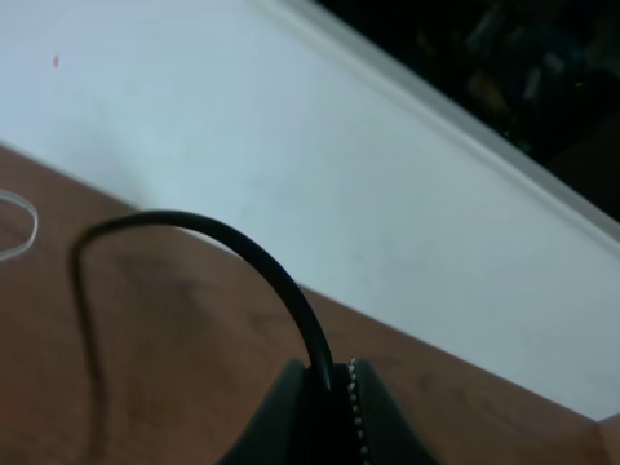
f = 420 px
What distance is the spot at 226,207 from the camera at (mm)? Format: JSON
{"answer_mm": 632}
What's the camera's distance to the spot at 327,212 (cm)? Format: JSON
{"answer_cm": 61.6}
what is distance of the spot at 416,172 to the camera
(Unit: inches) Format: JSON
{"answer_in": 21.7}
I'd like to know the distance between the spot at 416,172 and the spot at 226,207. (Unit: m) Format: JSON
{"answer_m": 0.280}
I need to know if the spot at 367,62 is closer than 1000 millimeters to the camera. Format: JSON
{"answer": true}
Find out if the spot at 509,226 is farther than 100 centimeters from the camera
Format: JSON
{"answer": false}
